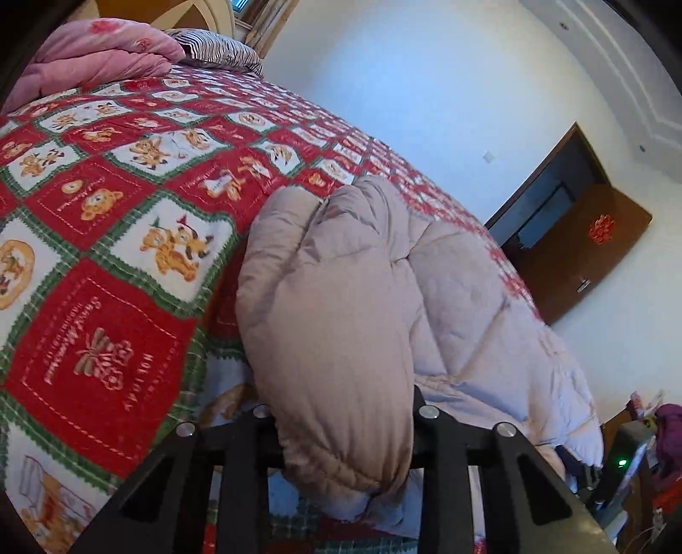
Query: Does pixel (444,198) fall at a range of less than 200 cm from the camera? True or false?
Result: True.
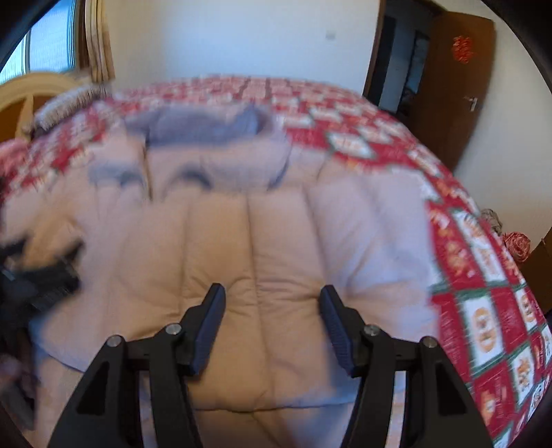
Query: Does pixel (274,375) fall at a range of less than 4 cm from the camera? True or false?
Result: False.
